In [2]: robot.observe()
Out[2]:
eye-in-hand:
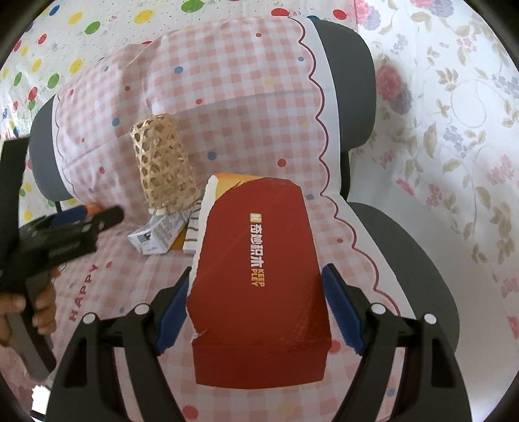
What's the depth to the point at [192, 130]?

about 27.8cm

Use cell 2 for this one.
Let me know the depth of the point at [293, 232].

about 13.1cm

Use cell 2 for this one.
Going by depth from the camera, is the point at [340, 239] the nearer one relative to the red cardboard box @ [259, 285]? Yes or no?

no

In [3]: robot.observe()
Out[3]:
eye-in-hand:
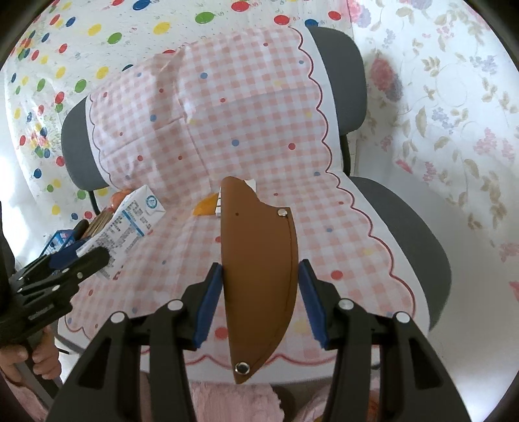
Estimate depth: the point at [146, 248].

about 29.5cm

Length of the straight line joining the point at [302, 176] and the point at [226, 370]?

about 38.3cm

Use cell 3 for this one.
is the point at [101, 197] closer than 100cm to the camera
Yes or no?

yes

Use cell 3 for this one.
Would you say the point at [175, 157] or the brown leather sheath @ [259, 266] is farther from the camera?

the point at [175, 157]

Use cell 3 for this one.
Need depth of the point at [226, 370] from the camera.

about 16.0cm

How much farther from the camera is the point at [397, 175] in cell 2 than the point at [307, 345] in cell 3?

28.6cm

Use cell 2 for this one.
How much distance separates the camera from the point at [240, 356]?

about 8.0cm

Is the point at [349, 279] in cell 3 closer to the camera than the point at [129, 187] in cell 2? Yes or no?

yes

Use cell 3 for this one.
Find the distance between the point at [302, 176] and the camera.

about 42.3cm

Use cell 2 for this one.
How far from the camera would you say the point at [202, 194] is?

about 34.9cm

